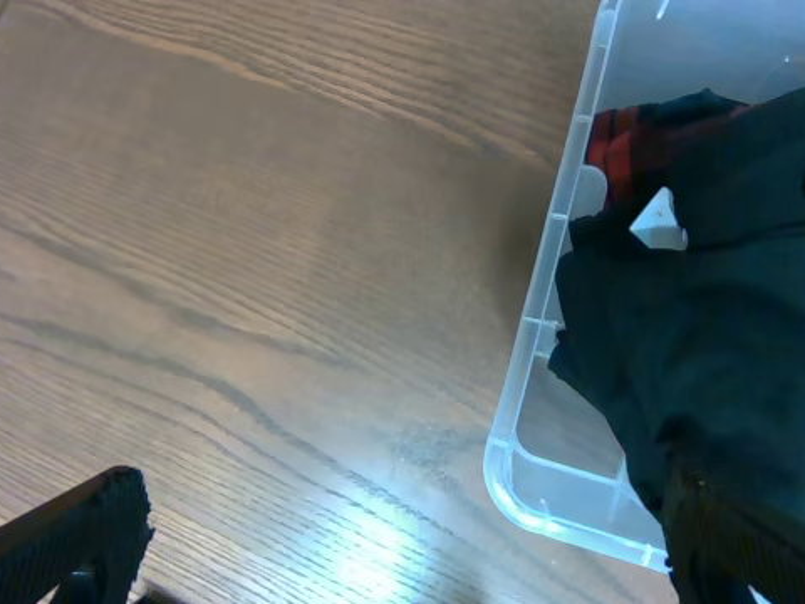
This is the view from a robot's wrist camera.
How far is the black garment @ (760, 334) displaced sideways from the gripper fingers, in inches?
6.0 to the right

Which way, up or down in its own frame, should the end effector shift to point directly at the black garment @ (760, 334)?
down

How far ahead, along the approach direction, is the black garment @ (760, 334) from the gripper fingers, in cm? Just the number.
12.7

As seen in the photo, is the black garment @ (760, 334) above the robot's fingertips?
yes

